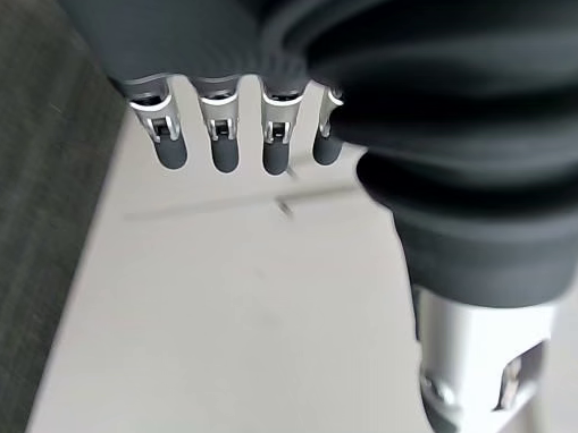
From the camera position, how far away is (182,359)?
0.482 meters

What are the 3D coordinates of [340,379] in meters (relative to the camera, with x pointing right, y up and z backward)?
(0.053, -0.170, -0.370)

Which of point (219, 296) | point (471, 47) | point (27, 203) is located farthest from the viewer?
point (27, 203)

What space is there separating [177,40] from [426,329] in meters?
0.080

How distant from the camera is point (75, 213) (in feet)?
2.213

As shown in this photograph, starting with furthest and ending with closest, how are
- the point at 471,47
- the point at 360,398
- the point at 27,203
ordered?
the point at 27,203 → the point at 360,398 → the point at 471,47

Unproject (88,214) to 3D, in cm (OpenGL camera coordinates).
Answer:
(-40.4, 0.4, -69.8)

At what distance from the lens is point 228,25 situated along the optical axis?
2.66 inches

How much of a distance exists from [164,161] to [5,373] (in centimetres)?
61.9

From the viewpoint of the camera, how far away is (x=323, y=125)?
15.0 cm

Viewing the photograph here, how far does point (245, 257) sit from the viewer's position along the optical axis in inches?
19.12

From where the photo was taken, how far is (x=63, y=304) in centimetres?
64.2

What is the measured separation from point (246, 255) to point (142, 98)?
1.223 feet

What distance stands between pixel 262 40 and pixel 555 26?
0.047 meters

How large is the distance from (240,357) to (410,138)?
43.2 centimetres

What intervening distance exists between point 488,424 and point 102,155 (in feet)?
2.653

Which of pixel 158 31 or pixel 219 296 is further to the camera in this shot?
pixel 219 296

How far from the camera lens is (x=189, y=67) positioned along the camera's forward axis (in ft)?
0.267

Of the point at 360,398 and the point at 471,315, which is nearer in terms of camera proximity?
the point at 471,315

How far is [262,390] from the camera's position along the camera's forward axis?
40.8 centimetres

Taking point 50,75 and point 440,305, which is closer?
point 440,305

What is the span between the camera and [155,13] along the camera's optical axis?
6.7 cm

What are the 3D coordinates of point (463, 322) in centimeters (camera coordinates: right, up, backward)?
(3.2, -2.0, -6.7)
